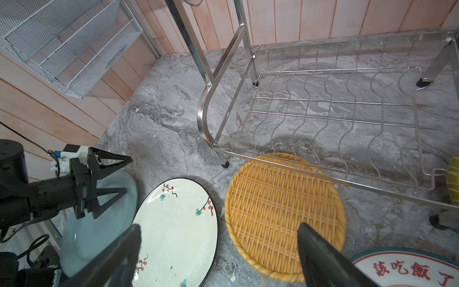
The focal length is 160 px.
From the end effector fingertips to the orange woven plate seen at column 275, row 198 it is 209 millimeters.
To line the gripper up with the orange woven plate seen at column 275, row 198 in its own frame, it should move 99 millimeters to the right and 118 millimeters down.
